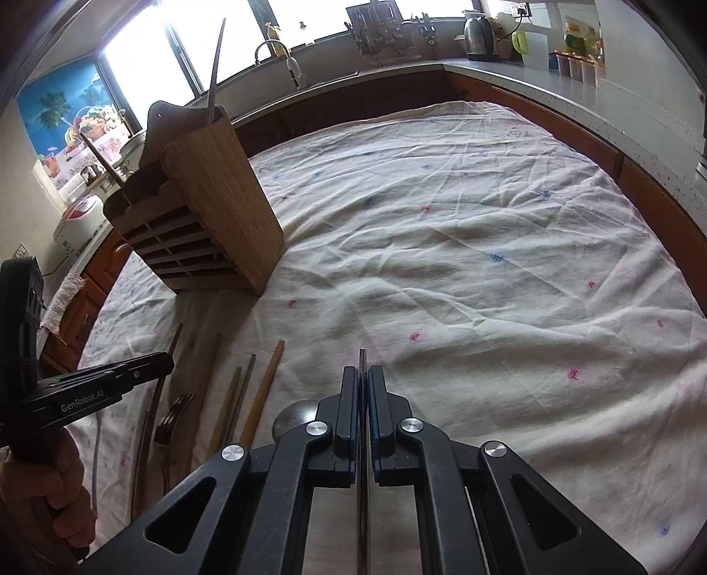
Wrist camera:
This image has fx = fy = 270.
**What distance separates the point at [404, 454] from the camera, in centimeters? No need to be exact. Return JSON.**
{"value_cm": 7}

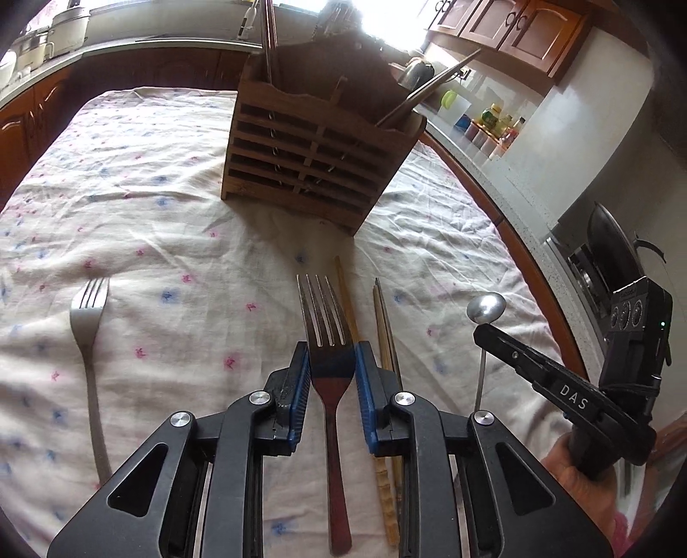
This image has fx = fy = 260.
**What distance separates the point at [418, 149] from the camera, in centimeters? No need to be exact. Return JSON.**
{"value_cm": 53}

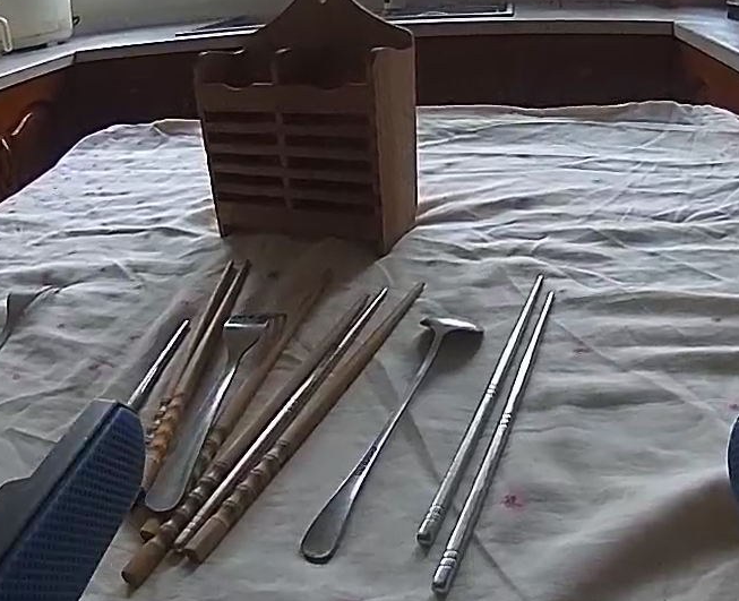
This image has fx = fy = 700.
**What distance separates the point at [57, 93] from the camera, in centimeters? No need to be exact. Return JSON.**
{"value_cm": 154}

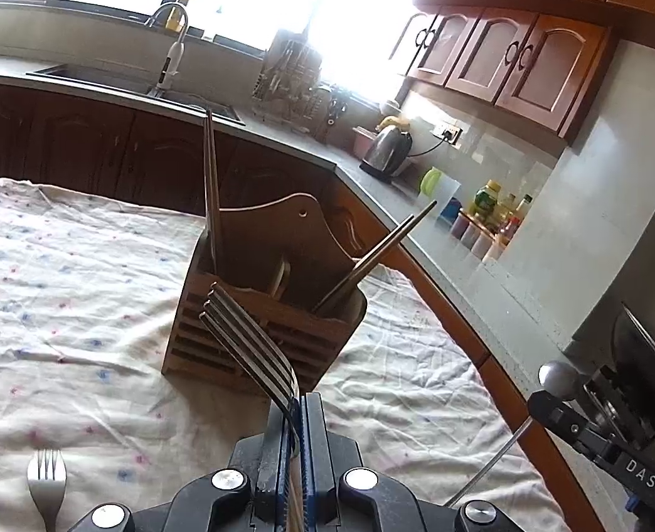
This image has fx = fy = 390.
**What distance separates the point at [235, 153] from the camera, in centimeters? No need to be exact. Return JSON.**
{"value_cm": 125}

